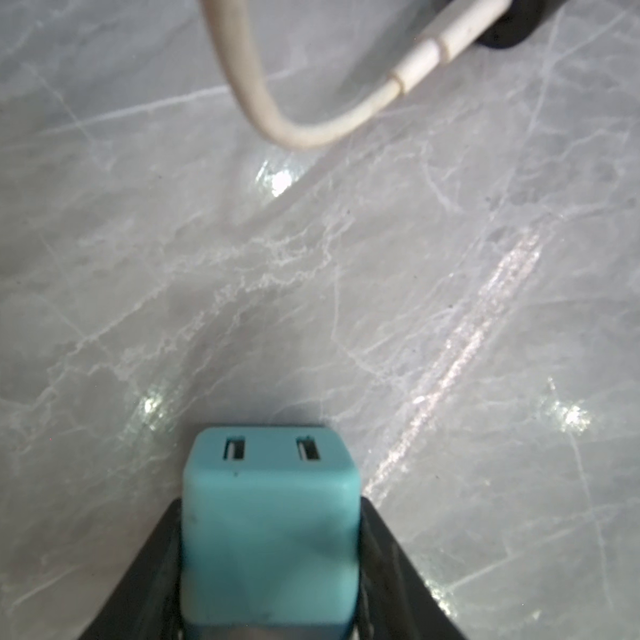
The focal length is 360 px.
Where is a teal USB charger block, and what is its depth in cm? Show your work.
Location: (270, 516)
Edges: (181, 533), (358, 533)
Size in the image = 358 - 181 = 177 px
Physical size ≈ 3.8 cm
Depth = focal length * physical size / size in the image = 360 * 3.8 / 177 = 7.7 cm
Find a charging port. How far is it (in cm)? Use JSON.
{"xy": [306, 443], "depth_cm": 9.2}
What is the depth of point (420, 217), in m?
0.10
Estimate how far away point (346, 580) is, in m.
0.08
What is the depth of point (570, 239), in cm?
9.8
